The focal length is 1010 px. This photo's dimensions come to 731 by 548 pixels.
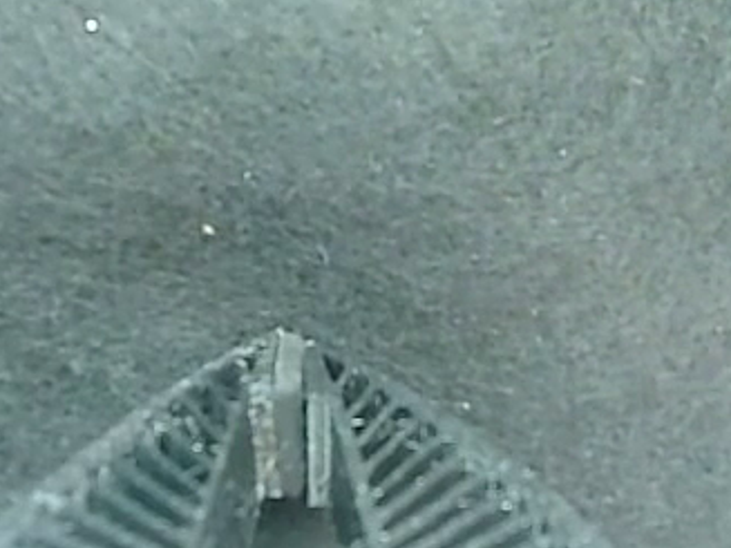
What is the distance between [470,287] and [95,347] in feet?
0.152

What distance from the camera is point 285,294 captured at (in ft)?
0.406

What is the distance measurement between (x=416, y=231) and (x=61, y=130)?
4.4 cm

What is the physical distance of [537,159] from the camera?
0.374ft

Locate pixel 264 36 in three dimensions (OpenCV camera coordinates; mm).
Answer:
(-12, -28, 118)

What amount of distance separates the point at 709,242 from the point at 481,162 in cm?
2.8

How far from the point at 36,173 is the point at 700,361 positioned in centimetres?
8.1

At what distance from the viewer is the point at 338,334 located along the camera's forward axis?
125 millimetres

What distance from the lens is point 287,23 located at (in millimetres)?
118

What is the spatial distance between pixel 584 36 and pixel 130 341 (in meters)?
0.065

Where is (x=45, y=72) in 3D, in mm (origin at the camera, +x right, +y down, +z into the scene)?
(-38, -24, 118)

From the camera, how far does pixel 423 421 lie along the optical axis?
0.370ft

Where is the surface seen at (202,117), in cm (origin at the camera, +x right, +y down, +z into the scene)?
(-2.0, -1.9, 12.0)

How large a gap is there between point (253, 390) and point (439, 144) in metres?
0.036

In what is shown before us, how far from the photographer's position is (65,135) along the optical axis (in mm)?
120

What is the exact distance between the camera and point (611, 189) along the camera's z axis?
0.376ft

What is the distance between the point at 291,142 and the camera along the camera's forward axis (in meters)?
0.121

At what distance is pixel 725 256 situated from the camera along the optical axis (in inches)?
4.57
